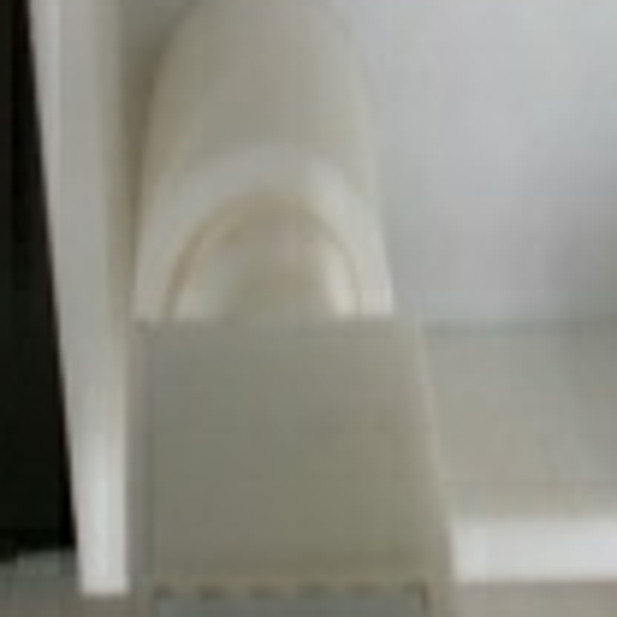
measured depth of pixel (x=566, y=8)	13.7 centimetres
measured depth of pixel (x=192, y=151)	12.5 centimetres
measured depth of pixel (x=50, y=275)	14.8 centimetres
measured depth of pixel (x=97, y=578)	14.1 centimetres
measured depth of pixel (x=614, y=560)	15.0 centimetres
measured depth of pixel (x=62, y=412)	15.8 centimetres
